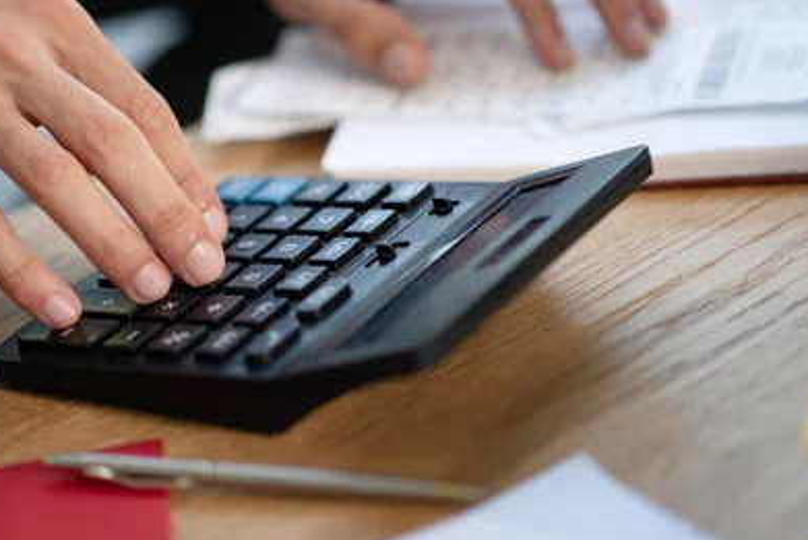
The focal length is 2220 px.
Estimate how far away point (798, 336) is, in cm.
63.4
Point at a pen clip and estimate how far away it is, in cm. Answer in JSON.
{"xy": [137, 481], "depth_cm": 61.6}
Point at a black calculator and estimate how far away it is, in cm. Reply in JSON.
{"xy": [317, 290], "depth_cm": 65.3}
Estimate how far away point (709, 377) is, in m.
0.623
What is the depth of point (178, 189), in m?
0.700
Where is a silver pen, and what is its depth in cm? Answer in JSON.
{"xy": [255, 478], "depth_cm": 60.1}
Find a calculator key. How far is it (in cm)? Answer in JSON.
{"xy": [69, 336], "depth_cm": 67.8}
